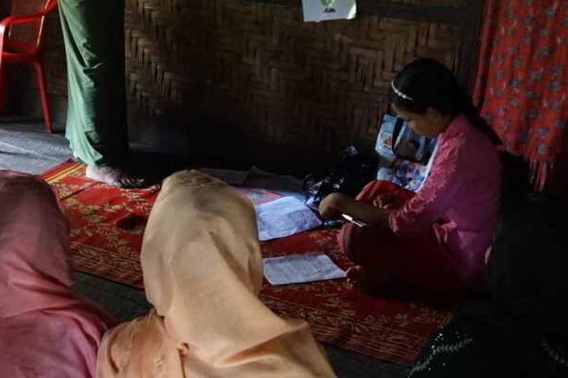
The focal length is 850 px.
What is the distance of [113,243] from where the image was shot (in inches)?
126

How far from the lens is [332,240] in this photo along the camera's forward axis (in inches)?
132

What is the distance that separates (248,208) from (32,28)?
11.6 feet

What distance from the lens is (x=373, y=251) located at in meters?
2.96

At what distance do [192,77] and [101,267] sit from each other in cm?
141

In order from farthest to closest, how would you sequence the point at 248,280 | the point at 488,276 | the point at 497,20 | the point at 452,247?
the point at 497,20
the point at 452,247
the point at 488,276
the point at 248,280

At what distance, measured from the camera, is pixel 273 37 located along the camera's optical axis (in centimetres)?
389

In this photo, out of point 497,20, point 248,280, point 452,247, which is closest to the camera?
point 248,280

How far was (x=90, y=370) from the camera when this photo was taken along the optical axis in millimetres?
1360

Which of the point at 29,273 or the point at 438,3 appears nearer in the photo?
the point at 29,273

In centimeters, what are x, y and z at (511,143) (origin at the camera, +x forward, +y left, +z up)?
(345, -85, 18)

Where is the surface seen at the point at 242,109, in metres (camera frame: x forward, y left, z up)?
(4.06, 0.20, 0.38)

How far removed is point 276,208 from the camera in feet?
11.8

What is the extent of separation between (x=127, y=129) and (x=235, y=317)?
2.99 m

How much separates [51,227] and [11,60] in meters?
3.05

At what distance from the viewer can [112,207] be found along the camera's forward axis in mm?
3524

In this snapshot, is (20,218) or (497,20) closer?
(20,218)

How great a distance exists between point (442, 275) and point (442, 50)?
109cm

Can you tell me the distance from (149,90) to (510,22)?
175 centimetres

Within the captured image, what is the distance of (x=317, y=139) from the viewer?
3926 millimetres

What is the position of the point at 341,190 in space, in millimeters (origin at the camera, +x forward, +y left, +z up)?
(3660, -232, -7)

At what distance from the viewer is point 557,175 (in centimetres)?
336

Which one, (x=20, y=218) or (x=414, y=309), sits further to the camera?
(x=414, y=309)
